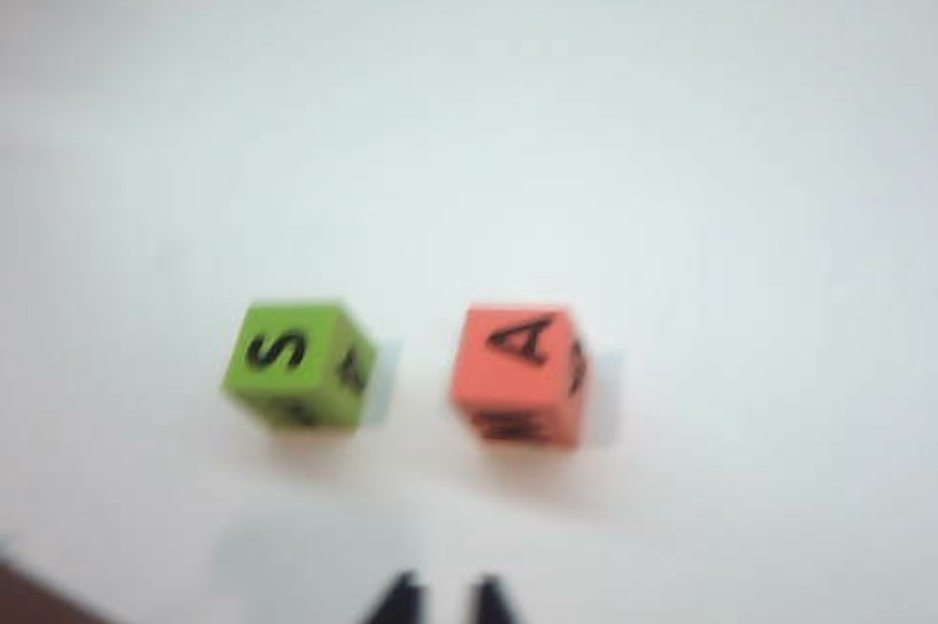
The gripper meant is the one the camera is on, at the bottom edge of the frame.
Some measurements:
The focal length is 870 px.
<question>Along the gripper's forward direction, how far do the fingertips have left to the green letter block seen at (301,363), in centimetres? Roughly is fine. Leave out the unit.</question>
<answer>26</answer>
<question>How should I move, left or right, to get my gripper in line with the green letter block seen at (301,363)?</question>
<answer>left</answer>
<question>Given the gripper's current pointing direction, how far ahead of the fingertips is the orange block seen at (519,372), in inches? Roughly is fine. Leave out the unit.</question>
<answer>9</answer>
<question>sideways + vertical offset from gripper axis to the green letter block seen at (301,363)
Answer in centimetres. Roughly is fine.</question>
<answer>left: 11 and down: 17</answer>
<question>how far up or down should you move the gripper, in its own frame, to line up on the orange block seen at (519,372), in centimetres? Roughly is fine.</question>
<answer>down: 16</answer>
